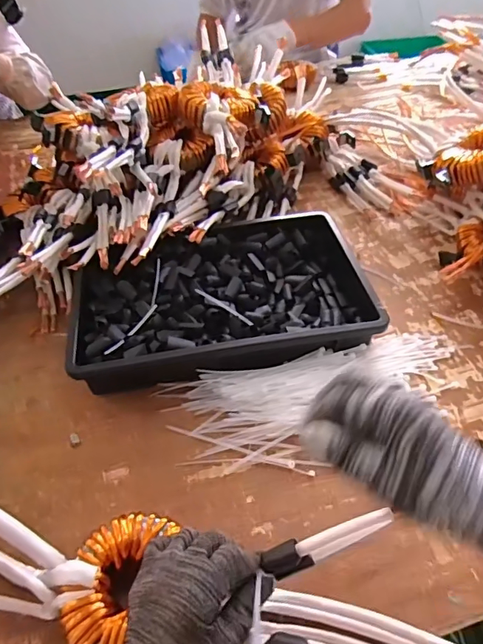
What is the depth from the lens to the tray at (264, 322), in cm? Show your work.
Edge pixels: (66, 362), (386, 310)
Real size parallel to the image plane ≈ 43.5 cm
Size in pixels = √((386 − 66)² + (362 − 310)²) = 324 px
Focal length ≈ 460 px
Distance = focal length × real size ÷ size in pixels = 460 × 43.5 ÷ 324 = 61.8 cm
